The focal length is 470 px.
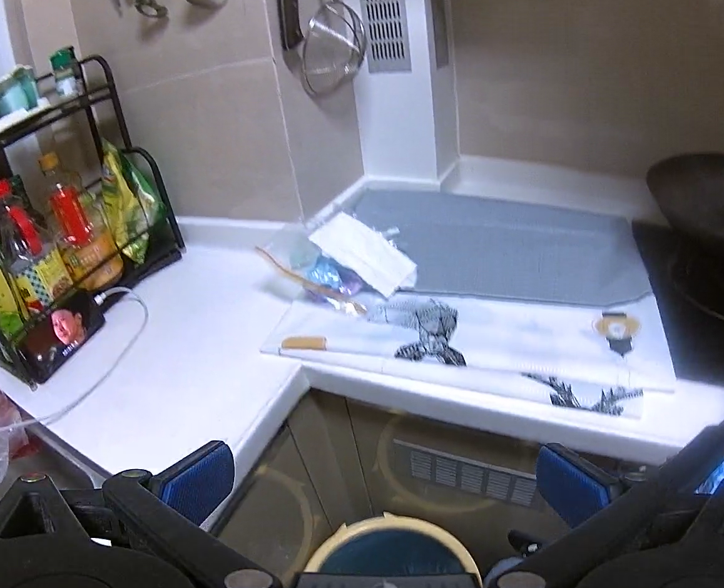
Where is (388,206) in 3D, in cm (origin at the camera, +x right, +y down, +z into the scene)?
(4.7, -16.2, 85.1)

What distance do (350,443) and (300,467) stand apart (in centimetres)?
8.9

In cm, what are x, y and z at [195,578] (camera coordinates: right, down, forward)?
(-2.7, 4.3, 5.9)

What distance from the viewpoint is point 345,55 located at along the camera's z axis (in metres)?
0.691

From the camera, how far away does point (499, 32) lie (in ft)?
2.541

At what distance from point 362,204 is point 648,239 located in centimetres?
52.1

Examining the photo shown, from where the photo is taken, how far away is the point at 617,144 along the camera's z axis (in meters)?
0.793

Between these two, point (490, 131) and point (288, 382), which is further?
point (490, 131)

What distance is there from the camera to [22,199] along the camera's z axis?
1.951 feet

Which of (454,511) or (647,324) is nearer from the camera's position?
(647,324)

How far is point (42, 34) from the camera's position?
2.150 feet

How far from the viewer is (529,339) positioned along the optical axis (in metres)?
0.533

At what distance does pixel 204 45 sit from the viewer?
2.070ft

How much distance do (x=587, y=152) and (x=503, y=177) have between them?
0.622 ft

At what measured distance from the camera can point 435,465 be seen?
23.98 inches

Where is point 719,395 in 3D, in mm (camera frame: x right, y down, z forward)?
(414, 109, 416)

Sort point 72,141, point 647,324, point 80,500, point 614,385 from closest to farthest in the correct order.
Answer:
point 80,500 < point 614,385 < point 647,324 < point 72,141

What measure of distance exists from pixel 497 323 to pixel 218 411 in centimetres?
35.7

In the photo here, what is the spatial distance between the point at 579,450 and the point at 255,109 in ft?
2.107

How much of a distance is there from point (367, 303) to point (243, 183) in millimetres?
320

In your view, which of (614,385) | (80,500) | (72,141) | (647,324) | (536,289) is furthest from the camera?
(72,141)

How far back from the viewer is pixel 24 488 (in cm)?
7.8

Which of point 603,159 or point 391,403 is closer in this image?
point 391,403
